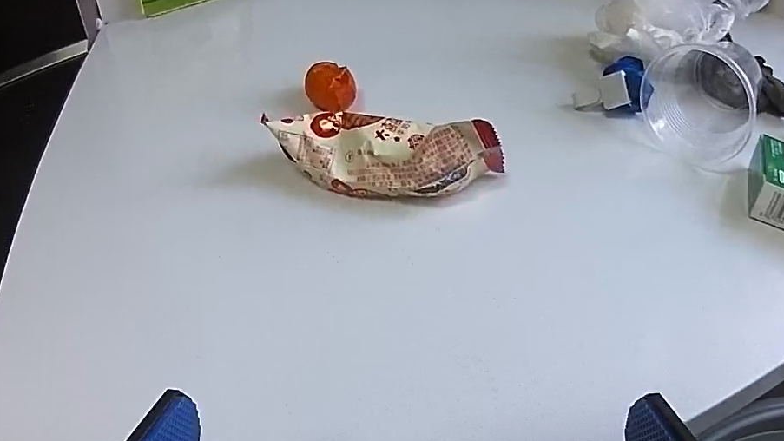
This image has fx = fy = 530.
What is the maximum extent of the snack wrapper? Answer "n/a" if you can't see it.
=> 11.0 cm
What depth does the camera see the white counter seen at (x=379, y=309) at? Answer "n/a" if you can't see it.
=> 21.3 cm
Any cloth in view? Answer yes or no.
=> no
